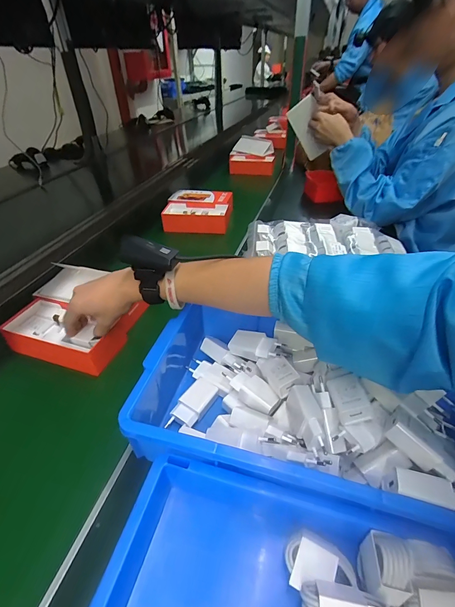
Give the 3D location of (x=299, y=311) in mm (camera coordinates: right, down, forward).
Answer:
(80, 8, 345)

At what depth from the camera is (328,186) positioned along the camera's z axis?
95.4 cm

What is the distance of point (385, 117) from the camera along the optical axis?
1.167 meters

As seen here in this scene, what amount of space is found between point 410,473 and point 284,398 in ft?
0.493

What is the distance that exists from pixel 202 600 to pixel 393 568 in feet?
0.555

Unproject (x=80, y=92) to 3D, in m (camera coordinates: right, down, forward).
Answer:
(-0.618, -0.887, 1.308)

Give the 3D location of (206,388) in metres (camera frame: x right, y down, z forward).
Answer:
(-0.030, 0.118, 0.432)

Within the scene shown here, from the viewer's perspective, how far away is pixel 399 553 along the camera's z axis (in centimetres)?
26.1

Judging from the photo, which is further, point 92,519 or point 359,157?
point 359,157

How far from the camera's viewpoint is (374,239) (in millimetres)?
615

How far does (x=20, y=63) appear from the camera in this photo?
41.68 inches

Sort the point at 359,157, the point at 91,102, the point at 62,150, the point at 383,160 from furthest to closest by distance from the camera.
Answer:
1. the point at 62,150
2. the point at 91,102
3. the point at 383,160
4. the point at 359,157

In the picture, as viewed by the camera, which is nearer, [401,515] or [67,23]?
[401,515]

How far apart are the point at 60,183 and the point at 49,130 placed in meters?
0.216

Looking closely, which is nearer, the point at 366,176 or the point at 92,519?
the point at 92,519

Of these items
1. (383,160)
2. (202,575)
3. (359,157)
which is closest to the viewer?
(202,575)

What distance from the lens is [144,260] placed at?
37.9 cm

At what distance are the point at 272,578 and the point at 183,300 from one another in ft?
1.021

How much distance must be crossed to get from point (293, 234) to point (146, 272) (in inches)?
13.25

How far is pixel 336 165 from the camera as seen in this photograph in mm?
850

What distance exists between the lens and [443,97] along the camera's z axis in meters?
0.720

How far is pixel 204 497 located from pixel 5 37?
1.443m

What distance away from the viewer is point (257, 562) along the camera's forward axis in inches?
11.90
